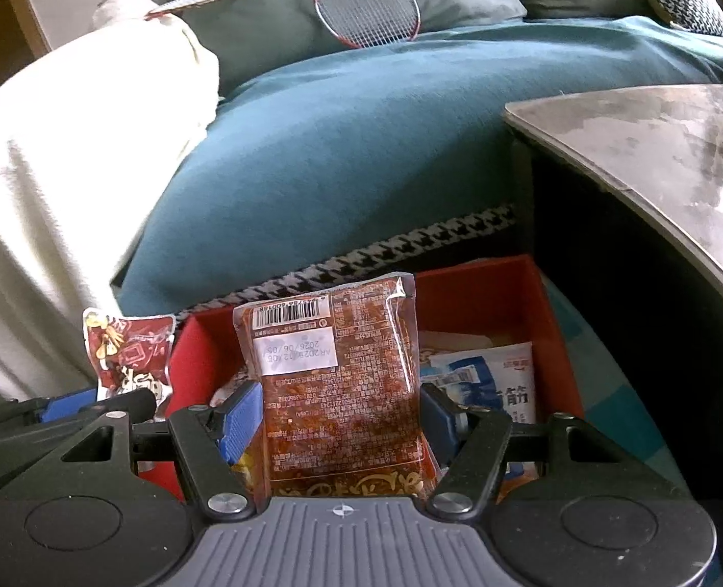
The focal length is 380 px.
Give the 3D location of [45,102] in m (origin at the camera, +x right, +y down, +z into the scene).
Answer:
(-0.281, -0.176, 0.217)

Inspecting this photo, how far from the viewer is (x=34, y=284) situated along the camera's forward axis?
0.787 feet

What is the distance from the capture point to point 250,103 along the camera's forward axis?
512 mm

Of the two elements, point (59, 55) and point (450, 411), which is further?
point (59, 55)

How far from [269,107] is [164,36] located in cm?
24.4

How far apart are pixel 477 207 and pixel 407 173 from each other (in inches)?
2.67

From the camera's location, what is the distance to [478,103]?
10.50 inches

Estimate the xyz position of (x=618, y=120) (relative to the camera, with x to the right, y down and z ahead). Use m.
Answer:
(0.184, -0.123, 0.203)

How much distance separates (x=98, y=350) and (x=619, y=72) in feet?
1.661

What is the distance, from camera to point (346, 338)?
0.143m

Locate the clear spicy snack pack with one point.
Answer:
(339,381)

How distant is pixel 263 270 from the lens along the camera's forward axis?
28.9cm

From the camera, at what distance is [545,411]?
20.6 centimetres

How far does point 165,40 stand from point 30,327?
449 millimetres

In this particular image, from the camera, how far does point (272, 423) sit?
5.19 inches

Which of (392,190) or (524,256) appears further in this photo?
(392,190)

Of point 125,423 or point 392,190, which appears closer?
point 125,423

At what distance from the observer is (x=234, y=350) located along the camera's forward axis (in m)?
0.327

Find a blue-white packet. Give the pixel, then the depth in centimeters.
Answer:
[492, 386], 21.9 centimeters
